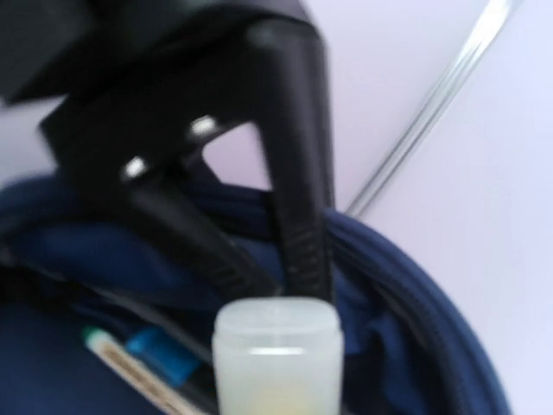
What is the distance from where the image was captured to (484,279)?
588 mm

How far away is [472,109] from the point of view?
686 millimetres

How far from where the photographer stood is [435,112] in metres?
0.735

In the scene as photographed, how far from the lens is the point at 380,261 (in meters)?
0.107

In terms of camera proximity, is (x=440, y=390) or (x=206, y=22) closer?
(x=206, y=22)

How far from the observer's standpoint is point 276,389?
8.7 centimetres

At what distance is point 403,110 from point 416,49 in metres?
0.109

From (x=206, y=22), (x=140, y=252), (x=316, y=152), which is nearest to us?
(x=206, y=22)

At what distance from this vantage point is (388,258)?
0.348 ft

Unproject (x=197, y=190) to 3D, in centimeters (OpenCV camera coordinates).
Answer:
(-2.2, -0.5, 12.6)

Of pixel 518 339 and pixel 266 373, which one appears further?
pixel 518 339

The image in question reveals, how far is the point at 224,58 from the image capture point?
8.3 cm

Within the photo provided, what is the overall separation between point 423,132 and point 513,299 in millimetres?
335

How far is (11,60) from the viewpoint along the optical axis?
70mm

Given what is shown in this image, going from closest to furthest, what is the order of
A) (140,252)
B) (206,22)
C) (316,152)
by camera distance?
(206,22) → (316,152) → (140,252)

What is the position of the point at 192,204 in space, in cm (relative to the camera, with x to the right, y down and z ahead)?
(-2.2, -0.1, 12.2)

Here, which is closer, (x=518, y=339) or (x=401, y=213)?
(x=518, y=339)

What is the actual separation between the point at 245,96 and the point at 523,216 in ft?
1.961

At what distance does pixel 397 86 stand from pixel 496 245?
0.302 meters

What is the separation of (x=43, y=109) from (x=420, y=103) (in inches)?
23.56

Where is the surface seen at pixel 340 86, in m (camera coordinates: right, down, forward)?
(0.106, -0.187, 0.664)

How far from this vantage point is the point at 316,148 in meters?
0.098

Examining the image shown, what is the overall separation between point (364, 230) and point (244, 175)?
1.935 feet
